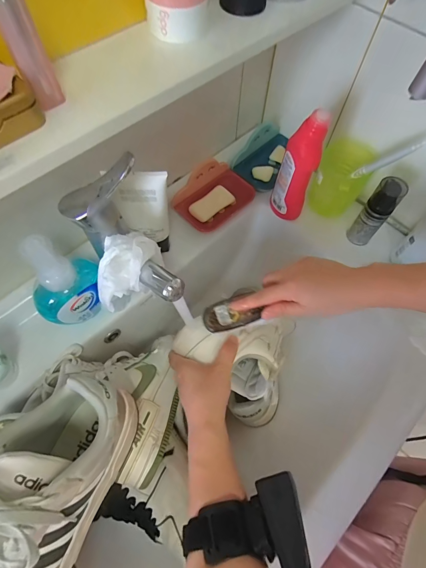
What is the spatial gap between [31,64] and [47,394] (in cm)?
36.9

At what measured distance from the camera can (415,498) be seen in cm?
35.3

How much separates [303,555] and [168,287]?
25.3 cm

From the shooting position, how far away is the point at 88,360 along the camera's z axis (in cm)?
47.4

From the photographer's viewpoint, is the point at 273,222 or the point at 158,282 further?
the point at 273,222

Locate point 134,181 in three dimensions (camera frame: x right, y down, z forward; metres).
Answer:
(-0.093, -0.121, 0.370)

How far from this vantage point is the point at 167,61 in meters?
0.280

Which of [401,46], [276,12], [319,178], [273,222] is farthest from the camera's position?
[273,222]

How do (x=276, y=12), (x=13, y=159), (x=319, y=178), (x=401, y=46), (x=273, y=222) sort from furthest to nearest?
(x=273, y=222) → (x=319, y=178) → (x=401, y=46) → (x=276, y=12) → (x=13, y=159)

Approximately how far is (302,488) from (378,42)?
0.606 meters

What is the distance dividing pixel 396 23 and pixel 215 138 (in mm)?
308

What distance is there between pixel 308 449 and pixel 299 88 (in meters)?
0.579

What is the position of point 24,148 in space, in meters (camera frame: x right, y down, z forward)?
(-0.140, -0.101, 0.232)

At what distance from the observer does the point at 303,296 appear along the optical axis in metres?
0.337

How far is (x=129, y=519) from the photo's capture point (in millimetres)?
415

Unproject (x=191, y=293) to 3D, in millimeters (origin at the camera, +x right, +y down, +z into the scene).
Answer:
(-41, 19, 602)

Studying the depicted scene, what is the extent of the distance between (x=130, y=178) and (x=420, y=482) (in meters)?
0.503

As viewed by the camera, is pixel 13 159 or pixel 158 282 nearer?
pixel 13 159

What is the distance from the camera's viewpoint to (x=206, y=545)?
23.6 centimetres

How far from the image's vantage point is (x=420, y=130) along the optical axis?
42.5 centimetres

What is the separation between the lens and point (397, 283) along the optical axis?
12.45 inches

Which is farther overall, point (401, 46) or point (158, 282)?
point (401, 46)

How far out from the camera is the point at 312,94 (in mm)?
522
